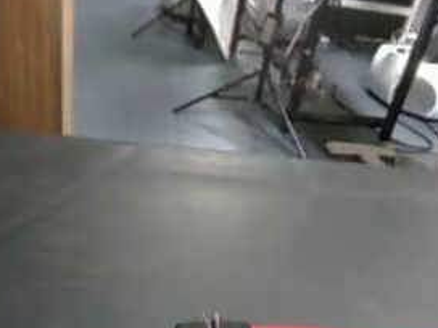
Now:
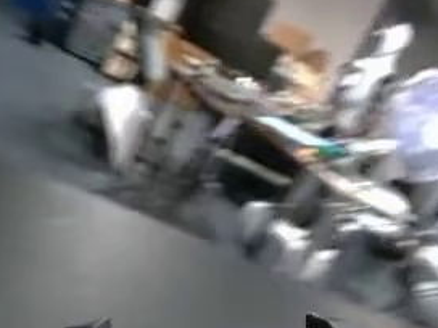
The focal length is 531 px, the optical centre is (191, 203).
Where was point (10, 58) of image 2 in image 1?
out of view
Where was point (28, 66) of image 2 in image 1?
out of view
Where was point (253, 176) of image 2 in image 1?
[367, 14]
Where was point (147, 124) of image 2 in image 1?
out of view
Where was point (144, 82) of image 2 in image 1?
out of view
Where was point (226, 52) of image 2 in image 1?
out of view
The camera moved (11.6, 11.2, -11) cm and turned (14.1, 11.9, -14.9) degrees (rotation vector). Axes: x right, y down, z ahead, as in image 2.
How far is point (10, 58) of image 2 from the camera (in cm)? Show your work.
Same point in image 1: out of view, so can't triangulate
Estimated depth ≈ 450.9 cm
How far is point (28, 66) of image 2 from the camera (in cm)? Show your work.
Same point in image 1: out of view, so can't triangulate
Estimated depth ≈ 460.0 cm
